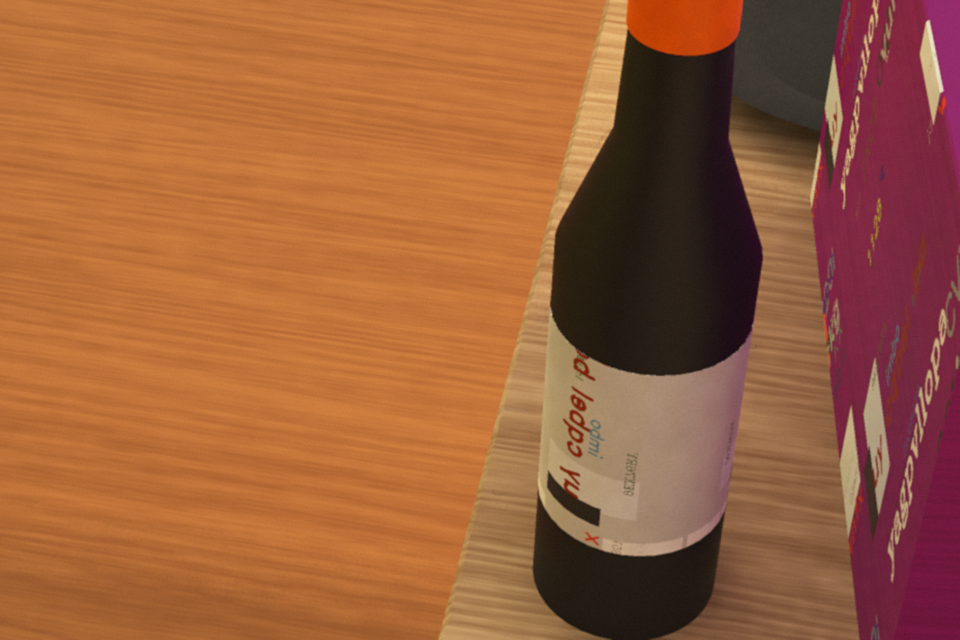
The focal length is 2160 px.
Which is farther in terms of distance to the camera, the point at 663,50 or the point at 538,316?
the point at 538,316

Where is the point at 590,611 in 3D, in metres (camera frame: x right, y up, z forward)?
(0.035, -0.092, 0.684)

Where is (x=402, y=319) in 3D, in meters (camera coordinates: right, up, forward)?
(-0.067, 0.000, 1.872)

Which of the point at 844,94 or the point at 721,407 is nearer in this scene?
the point at 721,407

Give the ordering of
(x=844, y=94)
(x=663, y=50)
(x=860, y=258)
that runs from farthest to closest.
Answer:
(x=844, y=94) > (x=860, y=258) > (x=663, y=50)

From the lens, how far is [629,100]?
0.578 m

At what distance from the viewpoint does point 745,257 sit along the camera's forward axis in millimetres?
605

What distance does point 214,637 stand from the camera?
1.598m

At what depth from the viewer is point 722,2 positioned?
552 millimetres

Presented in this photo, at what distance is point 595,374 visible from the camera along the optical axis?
62.1 cm

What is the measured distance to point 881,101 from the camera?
70.4 cm

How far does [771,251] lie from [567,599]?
21.0 centimetres

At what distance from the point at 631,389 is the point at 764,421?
16.1 centimetres

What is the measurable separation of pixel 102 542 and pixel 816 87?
2.972 feet

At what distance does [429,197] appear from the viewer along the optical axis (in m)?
2.003

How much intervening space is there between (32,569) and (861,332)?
105.1cm

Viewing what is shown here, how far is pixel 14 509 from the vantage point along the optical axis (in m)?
1.689
